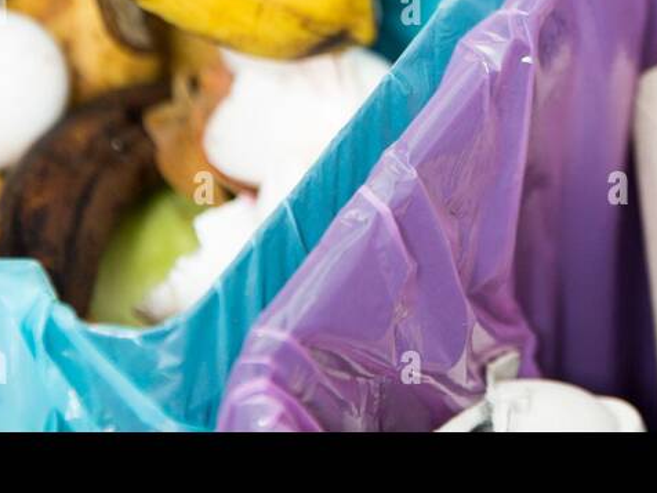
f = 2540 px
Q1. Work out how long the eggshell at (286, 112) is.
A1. ~6.0 centimeters

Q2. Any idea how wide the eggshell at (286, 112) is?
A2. ~3.7 centimeters

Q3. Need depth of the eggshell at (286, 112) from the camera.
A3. ~76.3 centimeters

